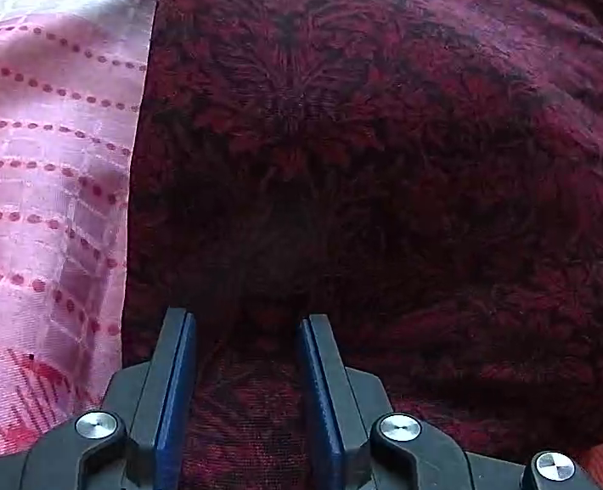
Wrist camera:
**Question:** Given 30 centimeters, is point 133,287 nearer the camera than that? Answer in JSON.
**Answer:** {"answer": true}

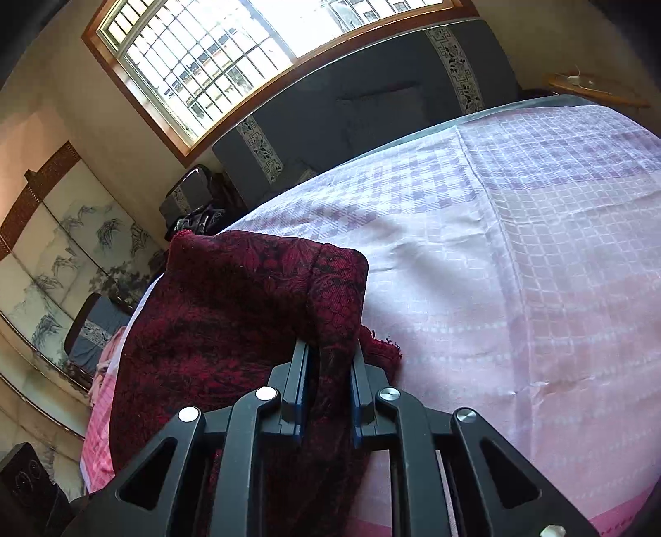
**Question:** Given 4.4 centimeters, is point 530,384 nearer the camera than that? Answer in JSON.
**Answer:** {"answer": false}

